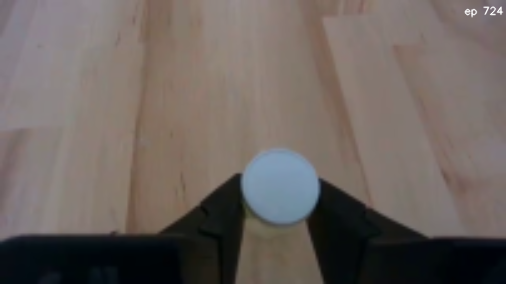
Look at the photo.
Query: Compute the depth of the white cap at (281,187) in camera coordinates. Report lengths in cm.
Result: Roughly 8.4 cm.
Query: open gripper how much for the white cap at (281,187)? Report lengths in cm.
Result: Roughly 2.6 cm.
